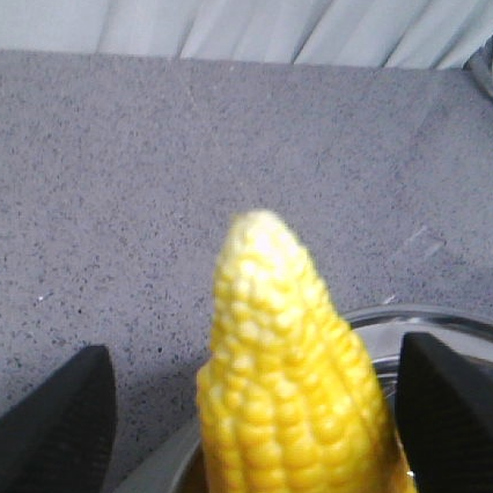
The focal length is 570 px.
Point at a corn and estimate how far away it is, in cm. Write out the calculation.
Position in the image: (303, 450)
Edge pixels: (200, 419), (370, 361)
Size in the image = √((370 - 200)² + (419 - 361)²) = 180 px
Actual size ≈ 3.4 cm
Distance from the camera = focal length × actual size / size in the image = 570 × 3.4 / 180 = 10.8 cm
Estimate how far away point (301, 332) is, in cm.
9.8
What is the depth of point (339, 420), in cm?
10.1
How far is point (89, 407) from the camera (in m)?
0.099
